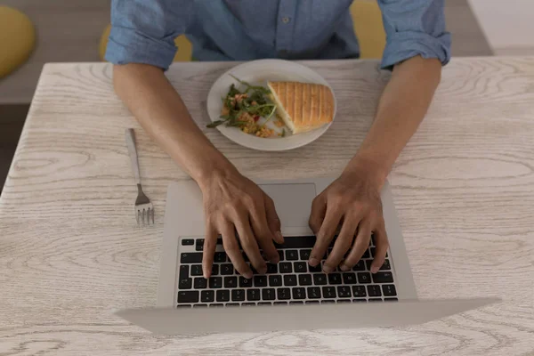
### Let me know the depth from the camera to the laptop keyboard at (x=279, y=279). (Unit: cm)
81.2cm

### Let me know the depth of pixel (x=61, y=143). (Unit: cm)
94.0cm

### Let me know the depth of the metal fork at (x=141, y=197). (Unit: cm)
88.5cm

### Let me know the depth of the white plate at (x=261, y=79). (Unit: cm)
101.8cm

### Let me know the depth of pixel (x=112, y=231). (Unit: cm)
85.6cm

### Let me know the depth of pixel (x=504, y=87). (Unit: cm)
103.1cm

